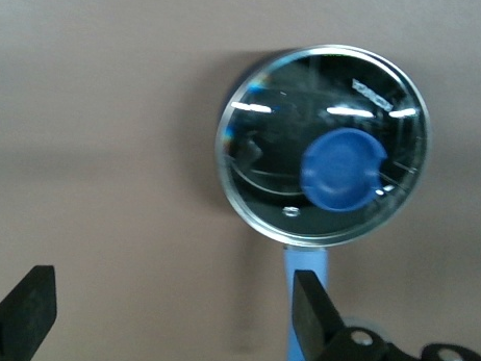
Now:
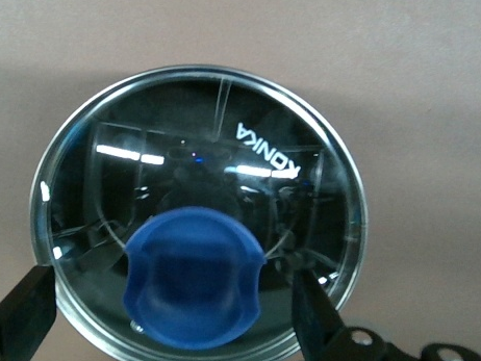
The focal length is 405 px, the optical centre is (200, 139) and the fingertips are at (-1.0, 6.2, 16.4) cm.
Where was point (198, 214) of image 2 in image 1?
[346, 132]
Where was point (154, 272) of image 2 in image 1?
[320, 169]
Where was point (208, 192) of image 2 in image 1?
[340, 123]
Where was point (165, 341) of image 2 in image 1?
[328, 206]
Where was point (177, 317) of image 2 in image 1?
[334, 194]
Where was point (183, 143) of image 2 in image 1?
[321, 93]
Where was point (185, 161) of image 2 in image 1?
[323, 105]
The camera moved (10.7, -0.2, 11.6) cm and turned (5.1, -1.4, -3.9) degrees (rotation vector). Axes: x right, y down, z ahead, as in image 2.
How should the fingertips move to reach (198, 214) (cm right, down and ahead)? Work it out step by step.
In image 1: (346, 132)
Lens distortion: small
Corrected for the turn = (346, 132) rotated by (-5.1, 1.4, 3.9) degrees = (357, 179)
Parallax in x = 357 - 198 = 159 px
Pixels from centre = 357 - 200 = 157 px
Depth = (focal length × move right - pixels from centre × move ahead) / parallax = (405 × 10.7 - 157 × 11.6) / 159 = (4333.5 - 1821.2) / 159 = 2512.3 / 159 = 15.8 cm
Right of the camera = (x - centre x) × depth / focal length = (198 - 200) × 15.8 / 405 = -0.1 cm
Down from the camera = (y - centre y) × depth / focal length = (214 - 139) × 15.8 / 405 = 2.9 cm
Offset = (right, down, depth) - fingertips = (-0.1, 2.9, 15.8) - (-1.0, 6.2, 16.4) = (0.9, -3.3, -0.6) cm
Between the fingers? no
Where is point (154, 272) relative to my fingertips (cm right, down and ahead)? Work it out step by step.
In image 1: (320, 169)
Lens distortion: small
Corrected for the turn = (320, 169) rotated by (-5.1, 1.4, 3.9) degrees = (329, 215)
Parallax in x = 329 - 154 = 175 px
Pixels from centre = 329 - 200 = 129 px
Depth = (focal length × move right - pixels from centre × move ahead) / parallax = (405 × 10.7 - 129 × 11.6) / 175 = (4333.5 - 1496.4) / 175 = 2837.1 / 175 = 16.2 cm
Right of the camera = (x - centre x) × depth / focal length = (154 - 200) × 16.2 / 405 = -1.8 cm
Down from the camera = (y - centre y) × depth / focal length = (272 - 139) × 16.2 / 405 = 5.3 cm
Offset = (right, down, depth) - fingertips = (-1.8, 5.3, 16.2) - (-1.0, 6.2, 16.4) = (-0.8, -0.9, -0.2) cm
Between the fingers? yes
